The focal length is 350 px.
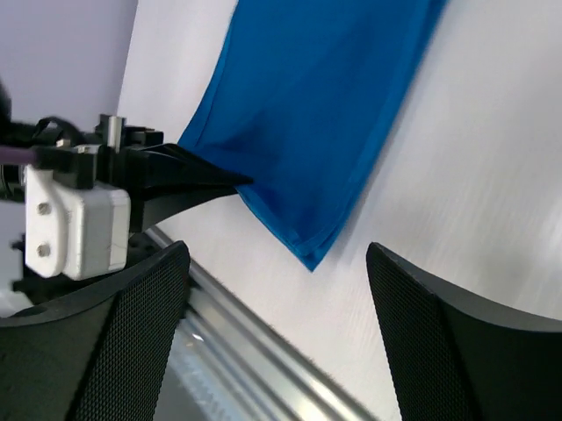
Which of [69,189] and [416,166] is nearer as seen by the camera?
[69,189]

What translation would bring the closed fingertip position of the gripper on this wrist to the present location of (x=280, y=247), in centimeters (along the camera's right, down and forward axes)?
(0.1, 1.5, 15.5)

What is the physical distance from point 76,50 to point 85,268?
0.603m

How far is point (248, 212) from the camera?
1.112 ft

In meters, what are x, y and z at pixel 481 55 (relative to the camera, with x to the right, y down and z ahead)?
(0.117, -0.091, 0.199)

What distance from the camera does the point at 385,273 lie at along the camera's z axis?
126 millimetres

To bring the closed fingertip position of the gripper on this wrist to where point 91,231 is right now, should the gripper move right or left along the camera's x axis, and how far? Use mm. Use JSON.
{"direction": "left", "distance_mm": 83}

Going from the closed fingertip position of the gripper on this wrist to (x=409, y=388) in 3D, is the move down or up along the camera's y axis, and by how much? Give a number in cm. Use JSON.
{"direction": "down", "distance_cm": 3.5}

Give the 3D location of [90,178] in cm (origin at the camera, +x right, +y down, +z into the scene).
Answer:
(-8.7, -1.4, 15.5)

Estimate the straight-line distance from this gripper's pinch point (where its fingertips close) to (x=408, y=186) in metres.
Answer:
0.119

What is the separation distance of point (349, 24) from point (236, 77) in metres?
0.143

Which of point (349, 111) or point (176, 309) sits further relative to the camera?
point (349, 111)

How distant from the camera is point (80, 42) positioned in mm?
599

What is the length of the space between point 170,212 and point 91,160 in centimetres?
9.2

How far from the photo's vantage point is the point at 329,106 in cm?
27.4

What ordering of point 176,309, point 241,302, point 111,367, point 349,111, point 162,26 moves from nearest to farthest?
1. point 111,367
2. point 176,309
3. point 349,111
4. point 241,302
5. point 162,26

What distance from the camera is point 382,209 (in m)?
0.238

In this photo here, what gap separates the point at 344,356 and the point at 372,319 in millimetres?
38

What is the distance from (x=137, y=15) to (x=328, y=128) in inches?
20.20

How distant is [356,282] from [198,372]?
0.780 ft

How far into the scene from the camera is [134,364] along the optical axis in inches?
3.75

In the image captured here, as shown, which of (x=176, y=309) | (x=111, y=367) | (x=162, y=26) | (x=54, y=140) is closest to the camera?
(x=111, y=367)

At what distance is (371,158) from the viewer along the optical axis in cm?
23.9

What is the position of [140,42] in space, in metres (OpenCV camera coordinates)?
(-0.241, -0.284, 0.578)

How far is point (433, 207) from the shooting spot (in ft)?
0.700

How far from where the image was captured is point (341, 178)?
261 mm

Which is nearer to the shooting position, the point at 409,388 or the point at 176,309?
the point at 409,388
